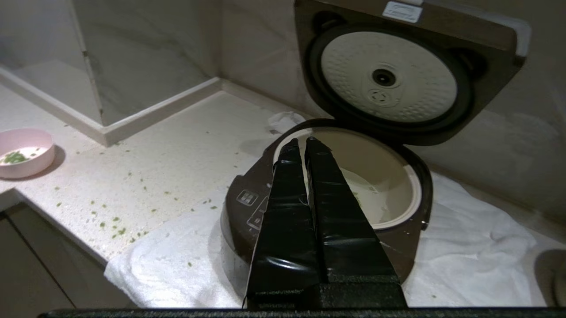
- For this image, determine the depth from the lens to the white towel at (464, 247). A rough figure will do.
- About 22 inches.
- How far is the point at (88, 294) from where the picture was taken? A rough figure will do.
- About 34 inches.
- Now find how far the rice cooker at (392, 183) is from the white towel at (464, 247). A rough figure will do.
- About 9 inches.
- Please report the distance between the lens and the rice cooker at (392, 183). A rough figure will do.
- About 20 inches.
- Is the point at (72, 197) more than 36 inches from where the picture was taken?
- No.
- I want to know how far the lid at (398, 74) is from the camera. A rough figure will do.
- About 15 inches.
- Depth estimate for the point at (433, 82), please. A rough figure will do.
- About 14 inches.
